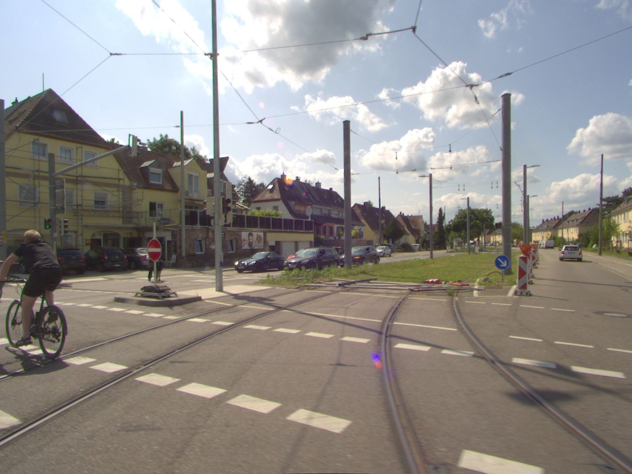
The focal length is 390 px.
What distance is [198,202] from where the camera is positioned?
33.9 metres

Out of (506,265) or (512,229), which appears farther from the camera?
(512,229)

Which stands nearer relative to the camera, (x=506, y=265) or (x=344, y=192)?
(x=506, y=265)

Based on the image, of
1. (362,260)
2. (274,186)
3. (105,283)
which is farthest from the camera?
(274,186)

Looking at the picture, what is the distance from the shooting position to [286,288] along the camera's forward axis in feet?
46.4

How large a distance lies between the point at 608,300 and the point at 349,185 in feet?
46.6

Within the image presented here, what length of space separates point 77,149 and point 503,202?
1129 inches

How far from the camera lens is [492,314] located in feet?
29.0

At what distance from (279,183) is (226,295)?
44.6 meters

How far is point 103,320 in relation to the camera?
8086mm

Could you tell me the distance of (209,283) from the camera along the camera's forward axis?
17.0 metres

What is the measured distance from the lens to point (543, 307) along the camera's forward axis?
9.89 metres

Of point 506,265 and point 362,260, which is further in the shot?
point 362,260

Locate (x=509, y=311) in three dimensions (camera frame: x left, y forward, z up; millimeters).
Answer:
(-4758, 9357, -1744)

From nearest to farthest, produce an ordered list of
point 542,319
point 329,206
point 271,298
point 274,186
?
point 542,319
point 271,298
point 274,186
point 329,206

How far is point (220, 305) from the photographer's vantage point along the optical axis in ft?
33.3

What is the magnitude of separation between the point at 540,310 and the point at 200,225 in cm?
2651

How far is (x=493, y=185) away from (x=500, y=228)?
67.5 ft

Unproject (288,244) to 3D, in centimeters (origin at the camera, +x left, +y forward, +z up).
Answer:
(288, 4122, -74)

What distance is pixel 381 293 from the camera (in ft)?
41.7

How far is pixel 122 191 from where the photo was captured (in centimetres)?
3133

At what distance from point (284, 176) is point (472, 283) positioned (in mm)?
44175

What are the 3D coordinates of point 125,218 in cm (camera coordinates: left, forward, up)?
(1527, 3156, 143)
